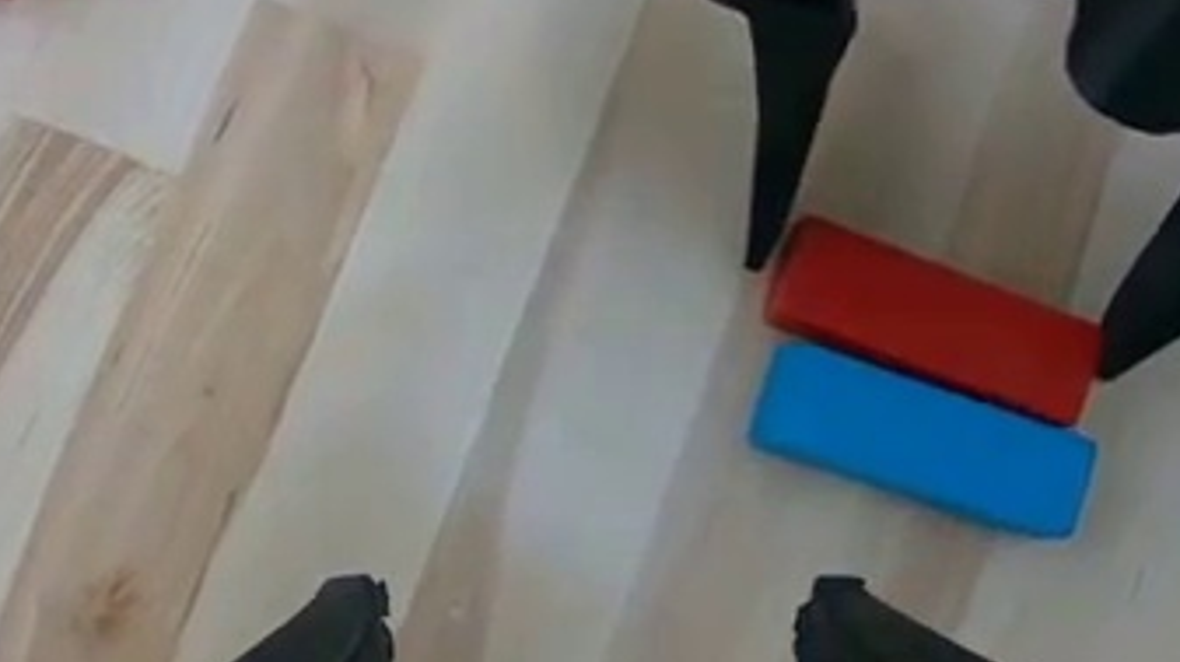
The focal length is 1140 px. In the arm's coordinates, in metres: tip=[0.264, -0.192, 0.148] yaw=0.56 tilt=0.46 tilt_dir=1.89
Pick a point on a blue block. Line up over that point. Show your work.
Blue block: at (852, 418)
Going straight down, the gripper lands at: (463, 575)
Offset right in the image: about 0.087 m
Offset up in the image: about 0.035 m
Image right, in the arm's axes = (cos(yaw), sin(yaw)) = (cos(0.56), sin(0.56)) = (0.847, 0.531)
Image up, in the arm's axes = (-sin(yaw), cos(yaw)) = (-0.531, 0.847)
Move = offset right * image right + offset up * image up = 0.087 * (0.847, 0.531) + 0.035 * (-0.531, 0.847) = (0.055, 0.076) m
Target = tip + move = (0.264, -0.192) + (0.055, 0.076) = (0.319, -0.116) m
Length of the move = sqrt(0.055^2 + 0.076^2) = 0.094 m
Lined up before moving (within 0.02 m)? 0.094 >= 0.02, so no
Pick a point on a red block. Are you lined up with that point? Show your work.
Red block: at (870, 299)
Going straight down, the gripper lands at: (463, 575)
Offset right in the image: about 0.093 m
Offset up in the image: about 0.063 m
Image right, in the arm's axes = (cos(yaw), sin(yaw)) = (cos(0.56), sin(0.56)) = (0.847, 0.531)
Image up, in the arm's axes = (-sin(yaw), cos(yaw)) = (-0.531, 0.847)
Move = offset right * image right + offset up * image up = 0.093 * (0.847, 0.531) + 0.063 * (-0.531, 0.847) = (0.045, 0.103) m
Target = tip + move = (0.264, -0.192) + (0.045, 0.103) = (0.309, -0.089) m
Length of the move = sqrt(0.045^2 + 0.103^2) = 0.112 m
Lined up (within 0.02 m)? 0.112 >= 0.02, so no
